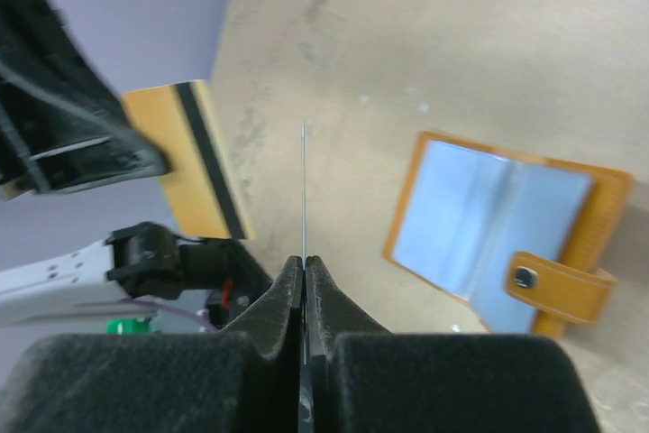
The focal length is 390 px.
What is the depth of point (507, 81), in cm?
24.7
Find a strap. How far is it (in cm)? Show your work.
Location: (567, 292)
Edge pixels: (553, 315), (564, 265)
Apparent size = sqrt((564 - 553)**2 + (315 - 265)**2) = 51 px
Actual size ~ 2.2 cm
Distance from the camera = focal length * actual size / apparent size = 390 * 2.2 / 51 = 16.8 cm
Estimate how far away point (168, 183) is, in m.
0.213
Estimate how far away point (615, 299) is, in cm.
19.5
